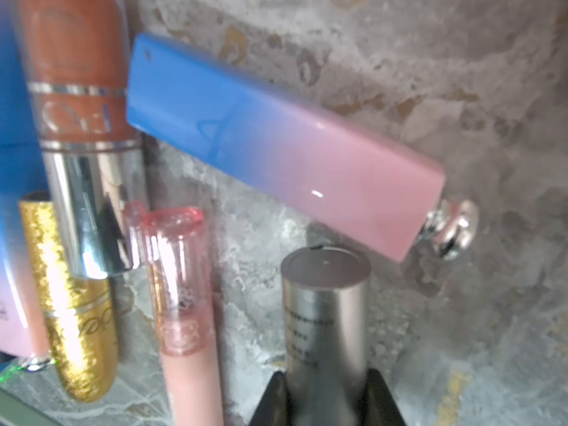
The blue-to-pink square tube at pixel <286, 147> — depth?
Approximately 0.064 meters
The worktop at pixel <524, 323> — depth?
Approximately 0.073 meters
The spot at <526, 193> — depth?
Approximately 0.065 meters
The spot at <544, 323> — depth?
Approximately 0.071 meters
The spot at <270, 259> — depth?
Approximately 0.096 meters
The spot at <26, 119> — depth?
Approximately 0.098 meters
